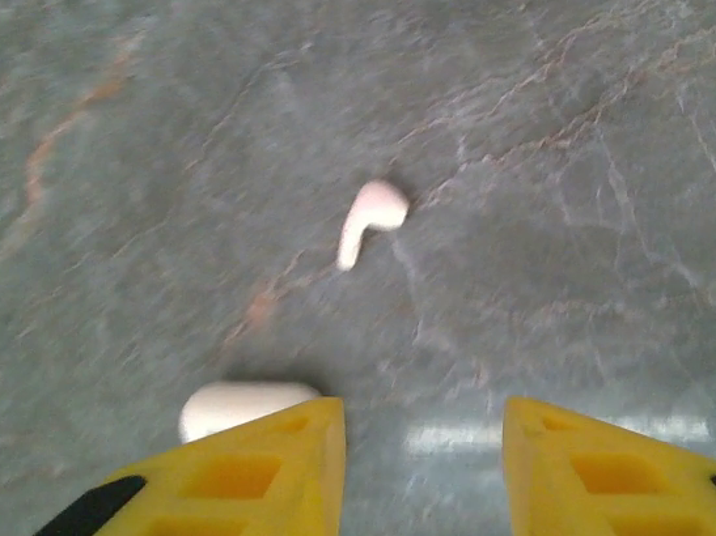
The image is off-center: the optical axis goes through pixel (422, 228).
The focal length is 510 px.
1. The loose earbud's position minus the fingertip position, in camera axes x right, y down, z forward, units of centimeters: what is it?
(-1.7, -3.9, 6.5)
